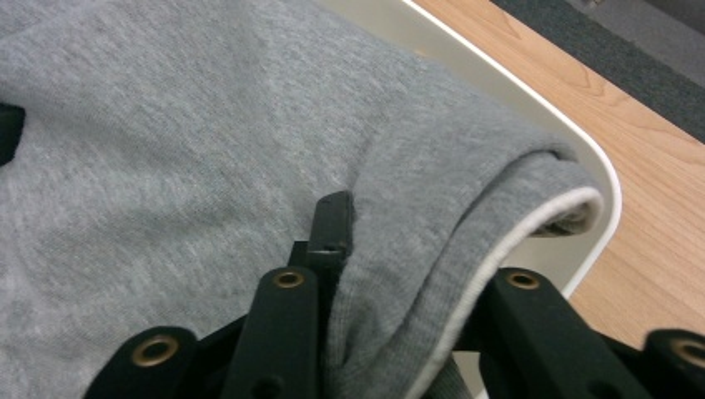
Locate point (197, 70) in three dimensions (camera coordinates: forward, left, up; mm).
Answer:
(128, 55, 46)

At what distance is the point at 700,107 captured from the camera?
1019 millimetres

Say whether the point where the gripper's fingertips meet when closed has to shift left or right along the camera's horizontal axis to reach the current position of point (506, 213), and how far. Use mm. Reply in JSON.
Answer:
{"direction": "right", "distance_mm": 21}

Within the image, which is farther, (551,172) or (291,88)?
(291,88)

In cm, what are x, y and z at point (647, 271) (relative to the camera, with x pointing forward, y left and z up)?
(22.9, -18.9, -4.6)

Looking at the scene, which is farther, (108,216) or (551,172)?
(108,216)

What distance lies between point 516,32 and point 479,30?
0.105 feet

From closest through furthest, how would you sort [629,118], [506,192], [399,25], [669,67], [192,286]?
1. [506,192]
2. [192,286]
3. [399,25]
4. [629,118]
5. [669,67]

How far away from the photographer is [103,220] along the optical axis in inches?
4.77

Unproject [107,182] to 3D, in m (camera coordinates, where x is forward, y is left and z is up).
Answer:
(0.124, 0.084, 0.006)

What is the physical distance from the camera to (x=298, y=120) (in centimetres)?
13.1

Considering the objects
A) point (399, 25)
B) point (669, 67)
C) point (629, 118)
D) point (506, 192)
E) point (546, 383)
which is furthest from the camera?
point (669, 67)

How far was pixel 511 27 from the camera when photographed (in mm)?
317

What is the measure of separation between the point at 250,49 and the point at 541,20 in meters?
1.331

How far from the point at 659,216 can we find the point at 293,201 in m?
0.259

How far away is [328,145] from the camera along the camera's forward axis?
12.4 centimetres

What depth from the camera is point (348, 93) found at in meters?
0.125

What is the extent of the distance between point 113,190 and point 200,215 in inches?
1.20

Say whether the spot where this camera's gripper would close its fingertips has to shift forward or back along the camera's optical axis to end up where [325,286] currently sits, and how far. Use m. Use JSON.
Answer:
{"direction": "back", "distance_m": 0.034}

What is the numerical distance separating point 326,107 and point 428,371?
9.1cm

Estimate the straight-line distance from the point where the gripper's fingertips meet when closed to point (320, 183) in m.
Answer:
0.025

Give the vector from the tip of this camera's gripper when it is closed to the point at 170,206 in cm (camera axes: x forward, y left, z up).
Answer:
(1.1, 7.1, 0.4)

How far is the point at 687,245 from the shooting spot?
23.6 cm

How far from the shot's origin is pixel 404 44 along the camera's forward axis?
20.8 cm

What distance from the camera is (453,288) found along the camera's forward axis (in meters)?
0.069

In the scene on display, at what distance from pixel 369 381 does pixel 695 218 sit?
28.9 cm

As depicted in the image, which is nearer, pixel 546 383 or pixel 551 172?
pixel 546 383
